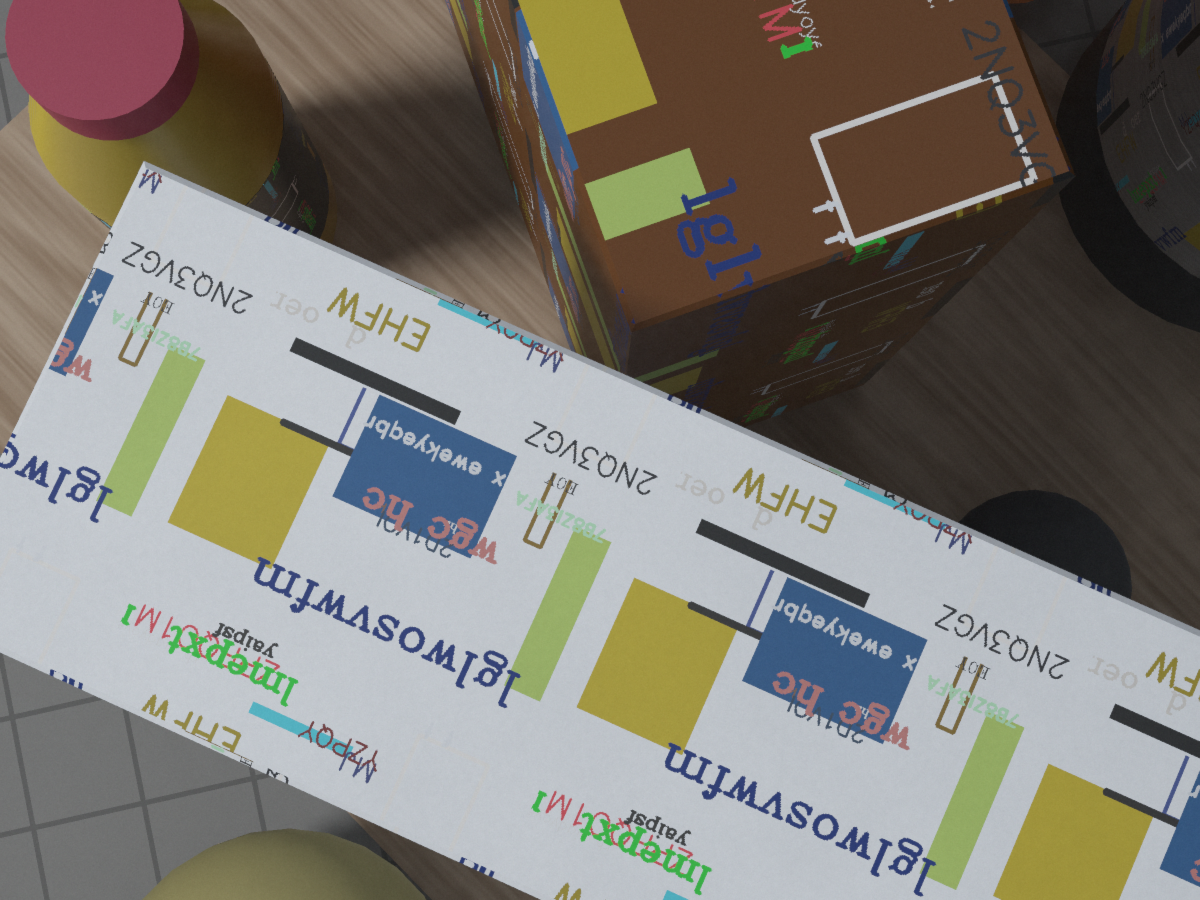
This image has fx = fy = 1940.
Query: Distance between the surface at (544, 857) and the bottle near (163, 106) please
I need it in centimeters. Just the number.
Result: 16.6
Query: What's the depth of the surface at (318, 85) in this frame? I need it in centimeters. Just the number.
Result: 46.3
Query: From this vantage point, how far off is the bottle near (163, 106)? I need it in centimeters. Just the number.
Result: 33.0
